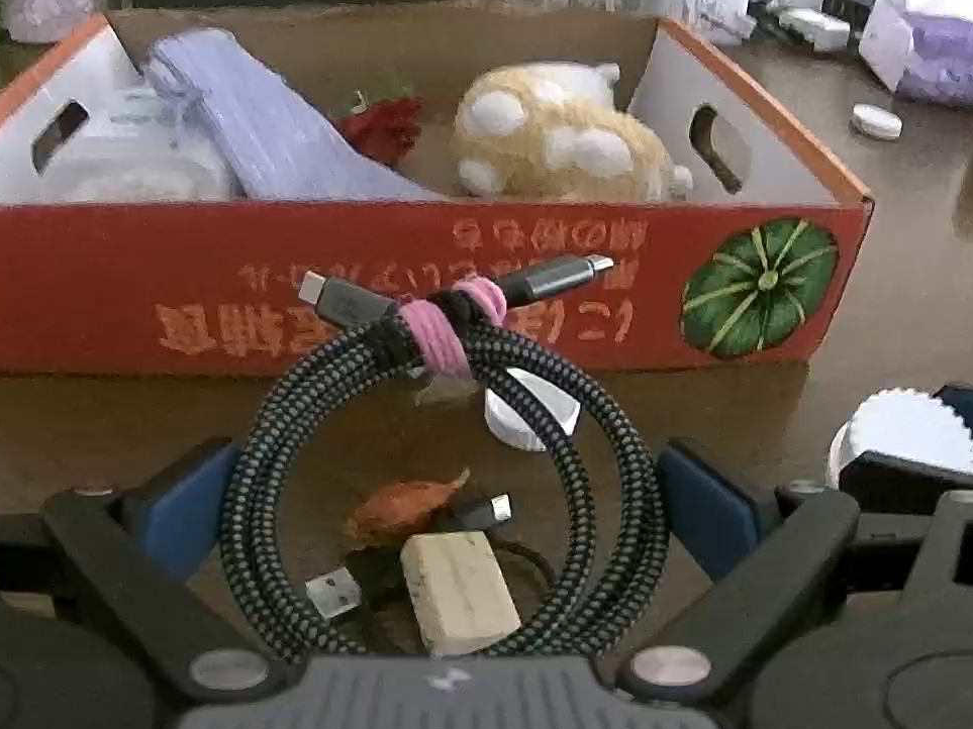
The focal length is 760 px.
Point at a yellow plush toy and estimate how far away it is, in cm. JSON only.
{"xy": [561, 138], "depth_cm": 32.0}
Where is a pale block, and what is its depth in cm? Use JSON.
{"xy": [460, 593], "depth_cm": 16.9}
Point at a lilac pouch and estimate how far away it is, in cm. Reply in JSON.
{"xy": [278, 123], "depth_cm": 27.5}
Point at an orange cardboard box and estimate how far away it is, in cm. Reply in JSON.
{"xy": [106, 285], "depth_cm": 22.0}
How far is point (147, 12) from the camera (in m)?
0.392
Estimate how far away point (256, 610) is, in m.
0.117
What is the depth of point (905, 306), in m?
0.311
